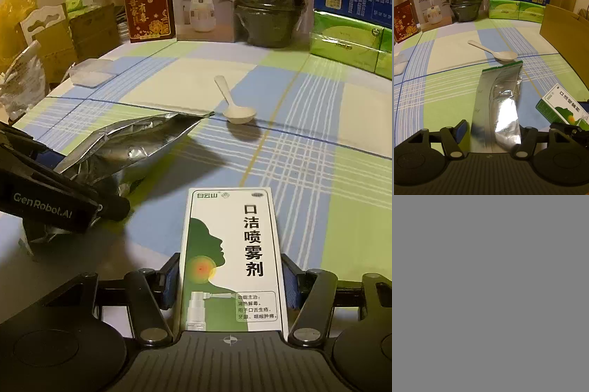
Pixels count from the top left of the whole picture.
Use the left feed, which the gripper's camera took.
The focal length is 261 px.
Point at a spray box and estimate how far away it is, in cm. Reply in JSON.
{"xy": [232, 256], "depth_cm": 12.1}
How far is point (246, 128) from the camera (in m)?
0.258
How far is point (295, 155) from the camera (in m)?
0.230
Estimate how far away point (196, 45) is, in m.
0.450
